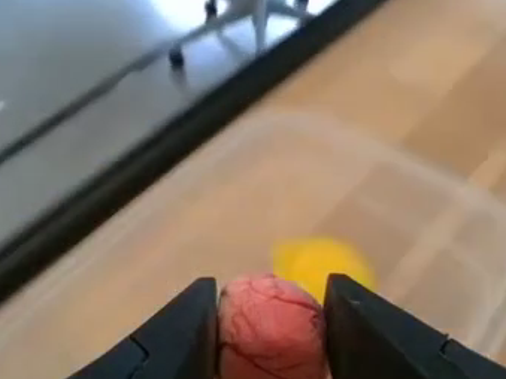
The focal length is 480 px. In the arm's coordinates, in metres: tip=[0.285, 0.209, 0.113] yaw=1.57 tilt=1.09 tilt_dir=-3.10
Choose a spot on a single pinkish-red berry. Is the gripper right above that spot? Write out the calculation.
Single pinkish-red berry: pixel (269, 340)
Spot straight below the gripper: (262, 303)
Gap right in the image ≈ 0.000 m
Gap up in the image ≈ -0.011 m
Image right, in the arm's axes = (cos(yaw), sin(yaw)) = (cos(1.57), sin(1.57)) = (0.001, 1.000)
Image up, in the arm's axes = (-sin(yaw), cos(yaw)) = (-1.000, 0.001)
Move = gap right × image right + gap up × image up = 0.000 × (0.001, 1.000) + (-0.011) × (-1.000, 0.001) = (0.011, 0.000) m
Target = tip + move = (0.285, 0.209) + (0.011, 0.000) = (0.296, 0.209) m
Length of the move = √(0.011² + 0.000²) = 0.011 m
Lined up (within 0.02 m)? 0.011 < 0.02, so yes
